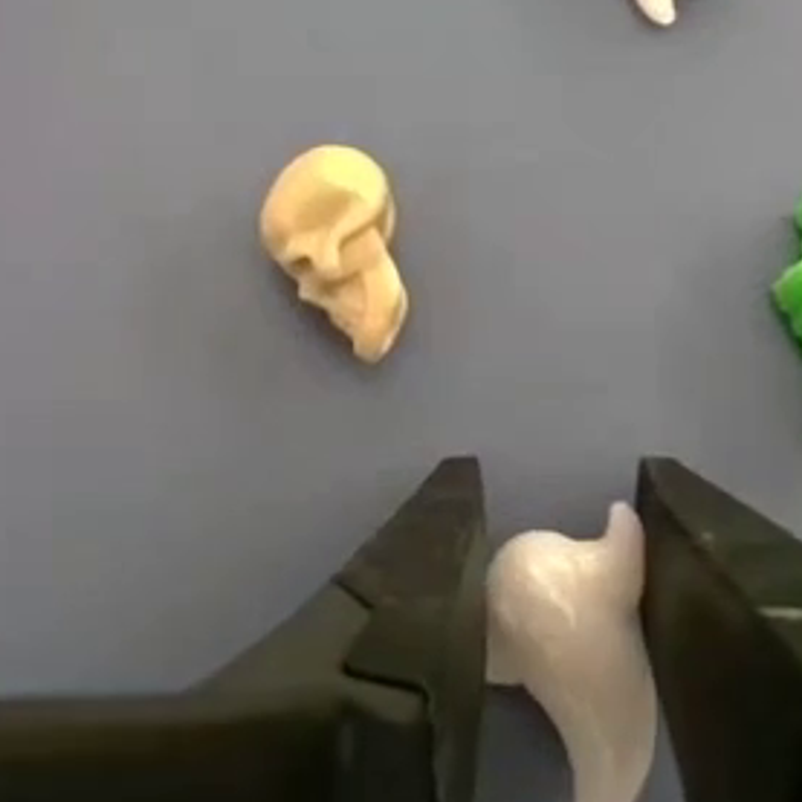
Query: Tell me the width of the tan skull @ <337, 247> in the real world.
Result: 0.021 meters
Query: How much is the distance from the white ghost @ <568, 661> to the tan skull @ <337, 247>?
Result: 0.051 meters
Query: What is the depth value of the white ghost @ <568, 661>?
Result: 0.098 meters
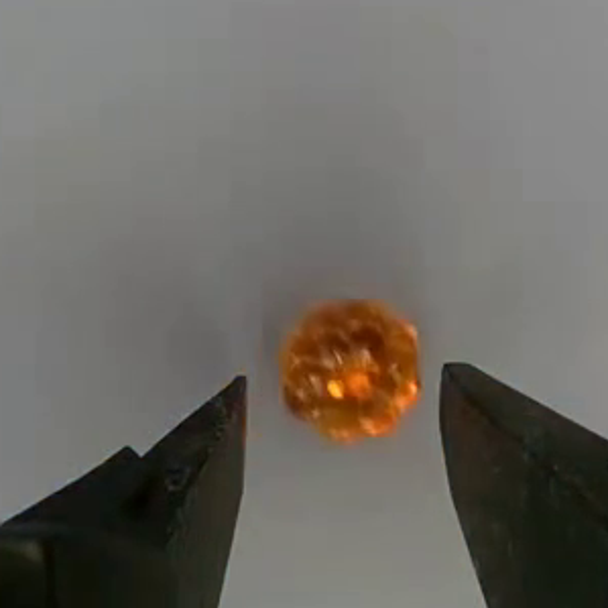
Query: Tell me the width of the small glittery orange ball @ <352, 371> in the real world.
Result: 0.024 meters
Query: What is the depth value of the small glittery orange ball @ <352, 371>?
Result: 0.109 meters
